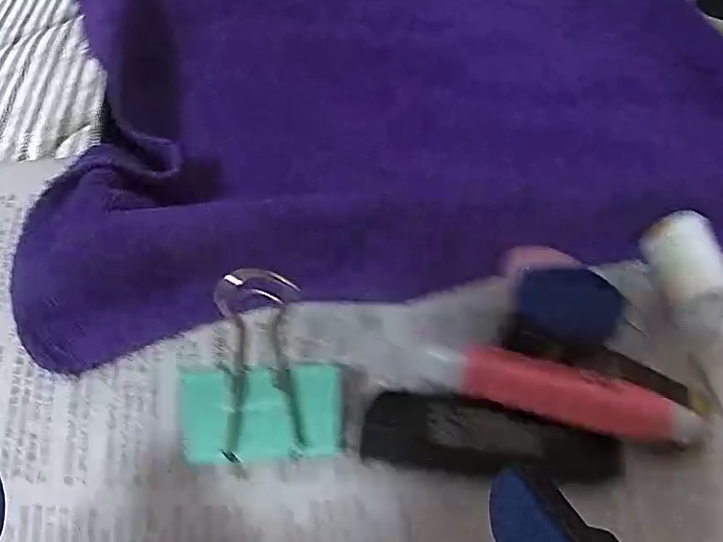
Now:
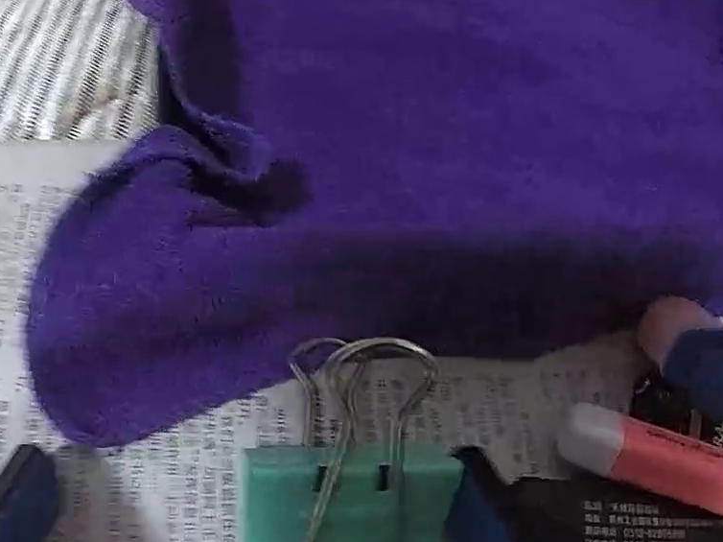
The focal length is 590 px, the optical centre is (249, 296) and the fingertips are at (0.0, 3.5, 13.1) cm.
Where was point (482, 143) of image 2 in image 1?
[386, 129]
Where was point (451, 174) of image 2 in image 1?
[352, 157]
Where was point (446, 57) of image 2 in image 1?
[359, 61]
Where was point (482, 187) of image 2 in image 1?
[380, 165]
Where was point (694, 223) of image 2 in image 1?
[588, 182]
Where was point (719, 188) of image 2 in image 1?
[619, 151]
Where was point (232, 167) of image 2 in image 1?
[152, 169]
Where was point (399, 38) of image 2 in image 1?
[316, 53]
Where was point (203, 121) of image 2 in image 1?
[133, 137]
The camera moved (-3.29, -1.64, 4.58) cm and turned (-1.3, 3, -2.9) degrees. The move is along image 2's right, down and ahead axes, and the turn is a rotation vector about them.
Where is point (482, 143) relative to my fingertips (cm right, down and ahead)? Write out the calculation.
Match in image 1: (386, 129)
Lens distortion: too large to triangulate
Estimated depth ≈ 17.1 cm
Right of the camera ≈ 7.4 cm
Down from the camera ≈ -4.8 cm
Offset = (right, down, depth) - fingertips = (7.4, -4.8, 17.1) - (0.0, 3.5, 13.1) = (7.4, -8.3, 4.0) cm
Between the fingers? no
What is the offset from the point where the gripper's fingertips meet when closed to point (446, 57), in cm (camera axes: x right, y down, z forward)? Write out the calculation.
Match in image 1: (359, 61)
Lens distortion: too large to triangulate
Estimated depth ≈ 19.6 cm
Right of the camera ≈ 7.3 cm
Down from the camera ≈ -8.8 cm
Offset = (right, down, depth) - fingertips = (7.3, -8.8, 19.6) - (0.0, 3.5, 13.1) = (7.3, -12.3, 6.5) cm
Between the fingers? no
